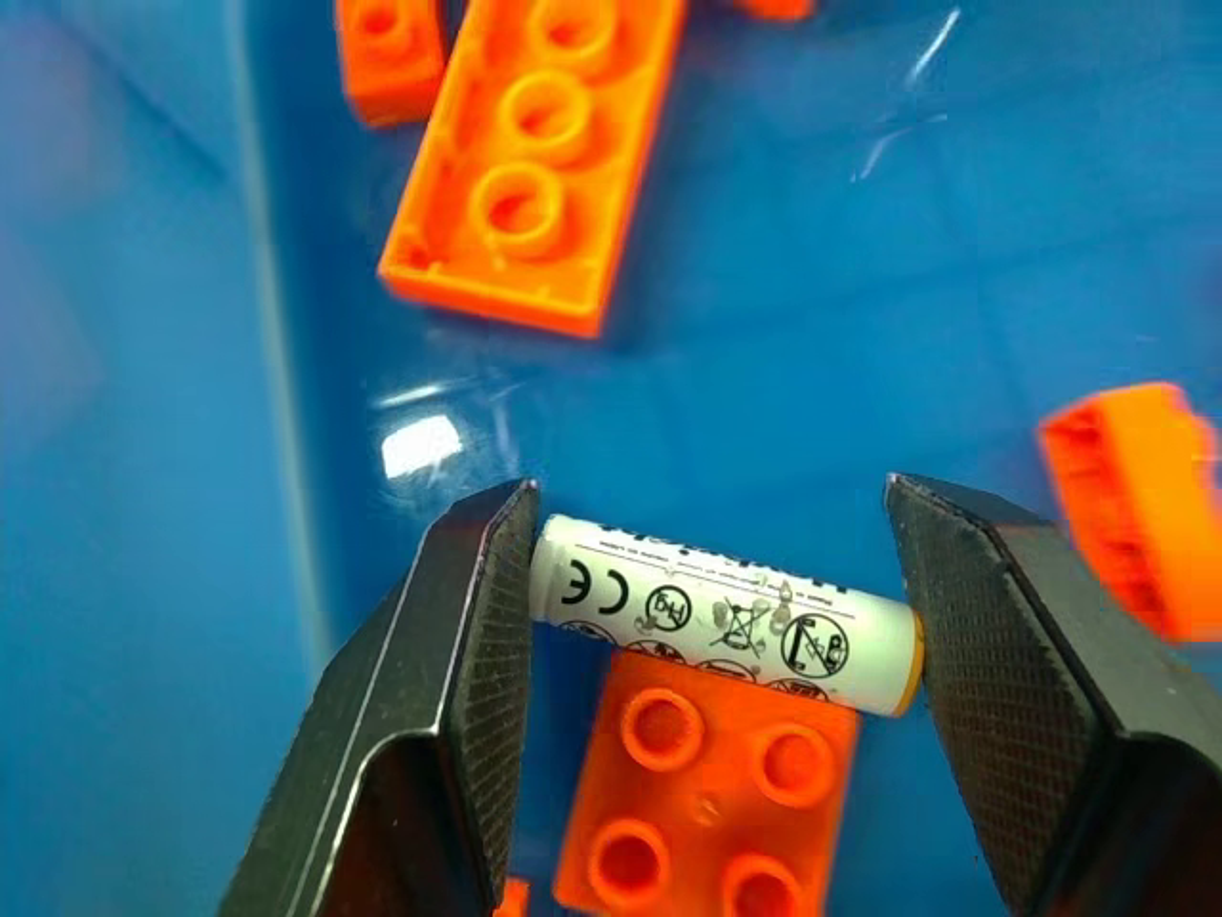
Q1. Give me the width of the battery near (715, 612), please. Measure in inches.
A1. Approx. 0.6 in.

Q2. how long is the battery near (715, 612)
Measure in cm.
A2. Approx. 5.1 cm.

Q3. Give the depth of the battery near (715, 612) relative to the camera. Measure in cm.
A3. Approx. 9.7 cm.

